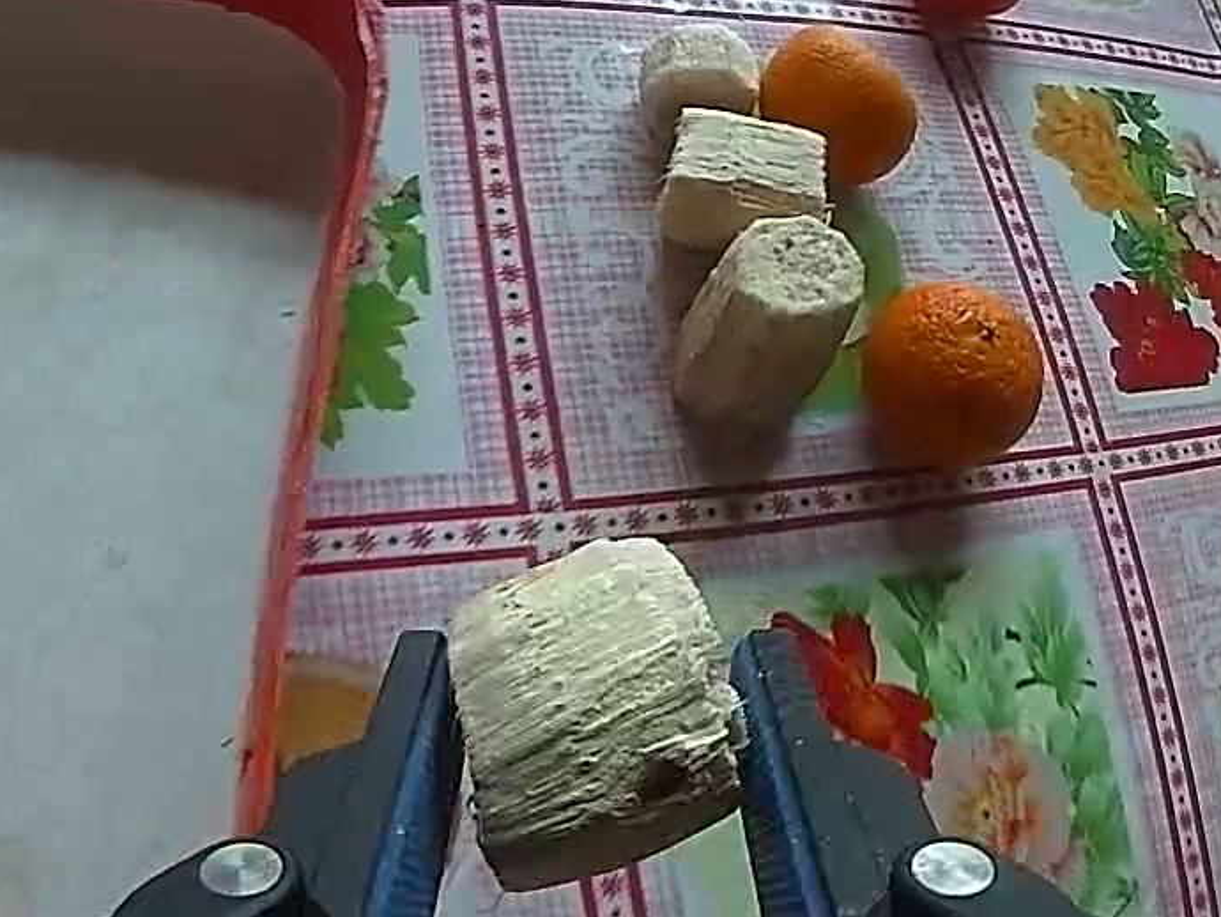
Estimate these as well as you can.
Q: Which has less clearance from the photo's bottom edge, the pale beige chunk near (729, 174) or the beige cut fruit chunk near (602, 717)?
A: the beige cut fruit chunk
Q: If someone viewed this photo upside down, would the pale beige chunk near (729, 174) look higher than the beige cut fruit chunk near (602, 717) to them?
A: no
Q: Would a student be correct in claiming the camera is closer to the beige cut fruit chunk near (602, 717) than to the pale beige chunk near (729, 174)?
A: yes
